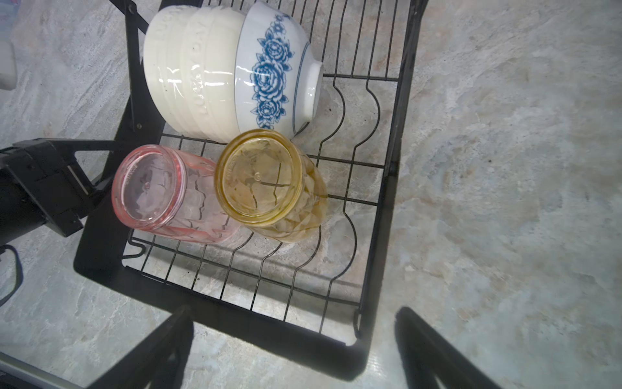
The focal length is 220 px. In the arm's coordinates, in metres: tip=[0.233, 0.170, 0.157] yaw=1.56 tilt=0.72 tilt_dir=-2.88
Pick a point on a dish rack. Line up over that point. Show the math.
Dish rack: at (312, 284)
Going straight down, the gripper lands at: (323, 275)
Error right in the image ≈ -0.013 m
Error up in the image ≈ -0.008 m
Image right, in the arm's axes = (cos(yaw), sin(yaw)) = (cos(1.56), sin(1.56)) = (0.011, 1.000)
Image up, in the arm's axes = (-sin(yaw), cos(yaw)) = (-1.000, 0.011)
Move = error right × image right + error up × image up = -0.013 × (0.011, 1.000) + (-0.008) × (-1.000, 0.011) = (0.008, -0.013) m
Goal = tip + move = (0.233, 0.170) + (0.008, -0.013) = (0.241, 0.157) m
Length of the move = √(0.008² + (-0.013)²) = 0.015 m
Lined up before moving (within 0.02 m)? 0.015 < 0.02, so yes
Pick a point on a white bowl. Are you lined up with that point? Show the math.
White bowl: at (277, 66)
Going straight down, the gripper lands at: (323, 275)
Error right in the image ≈ -0.018 m
Error up in the image ≈ 0.149 m
Image right, in the arm's axes = (cos(yaw), sin(yaw)) = (cos(1.56), sin(1.56)) = (0.011, 1.000)
Image up, in the arm's axes = (-sin(yaw), cos(yaw)) = (-1.000, 0.011)
Move = error right × image right + error up × image up = -0.018 × (0.011, 1.000) + 0.149 × (-1.000, 0.011) = (-0.149, -0.016) m
Goal = tip + move = (0.233, 0.170) + (-0.149, -0.016) = (0.084, 0.154) m
Length of the move = √((-0.149)² + (-0.016)²) = 0.150 m
Lined up (within 0.02 m)? 0.150 ≥ 0.02, so no
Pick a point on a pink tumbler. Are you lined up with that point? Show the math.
Pink tumbler: at (165, 201)
Going straight down, the gripper lands at: (323, 275)
Error right in the image ≈ -0.102 m
Error up in the image ≈ 0.060 m
Image right, in the arm's axes = (cos(yaw), sin(yaw)) = (cos(1.56), sin(1.56)) = (0.011, 1.000)
Image up, in the arm's axes = (-sin(yaw), cos(yaw)) = (-1.000, 0.011)
Move = error right × image right + error up × image up = -0.102 × (0.011, 1.000) + 0.060 × (-1.000, 0.011) = (-0.061, -0.101) m
Goal = tip + move = (0.233, 0.170) + (-0.061, -0.101) = (0.172, 0.069) m
Length of the move = √((-0.061)² + (-0.101)²) = 0.118 m
Lined up (within 0.02 m)? 0.118 ≥ 0.02, so no
